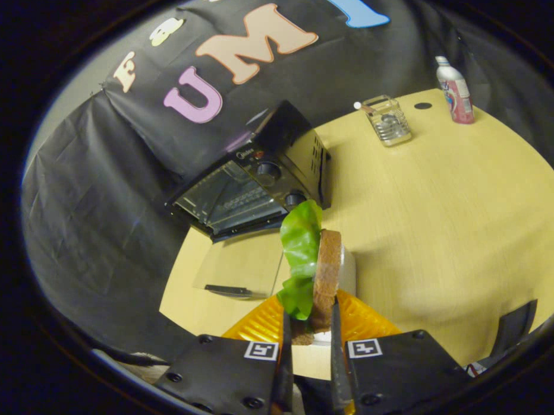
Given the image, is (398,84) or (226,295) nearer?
(226,295)

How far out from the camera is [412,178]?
265mm

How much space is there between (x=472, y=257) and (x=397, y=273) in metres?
0.102

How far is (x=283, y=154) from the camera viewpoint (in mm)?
274

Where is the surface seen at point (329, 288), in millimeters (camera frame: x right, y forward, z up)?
(30, 105, -57)

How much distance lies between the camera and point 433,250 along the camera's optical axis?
0.176 m

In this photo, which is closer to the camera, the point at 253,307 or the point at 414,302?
the point at 414,302

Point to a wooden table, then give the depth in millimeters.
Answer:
(460, 230), 160 millimeters

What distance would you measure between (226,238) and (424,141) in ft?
1.713

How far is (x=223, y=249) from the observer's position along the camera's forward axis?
527 mm

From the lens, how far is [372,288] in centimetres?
20.5

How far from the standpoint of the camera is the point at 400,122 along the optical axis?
0.957 ft

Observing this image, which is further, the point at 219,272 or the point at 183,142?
the point at 183,142

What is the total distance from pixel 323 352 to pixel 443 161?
0.396 m

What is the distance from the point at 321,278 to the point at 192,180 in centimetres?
32.1

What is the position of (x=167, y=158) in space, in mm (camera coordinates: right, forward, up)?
(-659, 992, 329)

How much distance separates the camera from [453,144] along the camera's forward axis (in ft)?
0.762

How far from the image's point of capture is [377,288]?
20.0 centimetres
